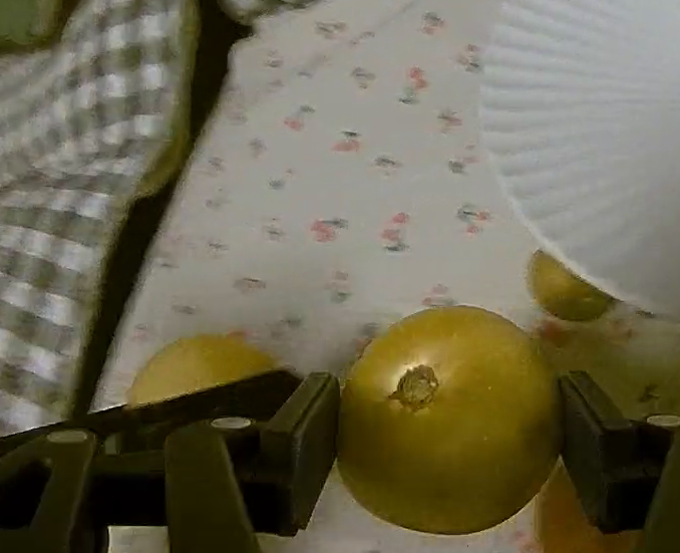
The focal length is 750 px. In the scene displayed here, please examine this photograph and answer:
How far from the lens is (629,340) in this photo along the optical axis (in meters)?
0.220

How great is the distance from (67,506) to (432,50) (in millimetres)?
302

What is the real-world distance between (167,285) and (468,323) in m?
0.277

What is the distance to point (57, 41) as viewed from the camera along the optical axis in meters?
0.507

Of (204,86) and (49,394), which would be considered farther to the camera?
(204,86)

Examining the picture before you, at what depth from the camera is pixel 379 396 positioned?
0.138 meters

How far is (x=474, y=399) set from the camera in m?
0.132

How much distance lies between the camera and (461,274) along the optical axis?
0.274 meters

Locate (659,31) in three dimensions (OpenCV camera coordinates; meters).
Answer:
(0.113, -0.088, 0.240)

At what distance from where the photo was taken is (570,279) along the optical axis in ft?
0.712

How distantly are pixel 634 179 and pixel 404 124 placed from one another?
0.140 meters

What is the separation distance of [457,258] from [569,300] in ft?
0.210

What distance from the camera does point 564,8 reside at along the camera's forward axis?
0.824 ft

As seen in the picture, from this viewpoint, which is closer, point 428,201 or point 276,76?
point 428,201

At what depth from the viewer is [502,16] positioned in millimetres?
255

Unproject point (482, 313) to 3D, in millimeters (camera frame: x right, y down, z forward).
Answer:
(28, 7, 146)

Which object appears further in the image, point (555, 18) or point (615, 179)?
point (555, 18)
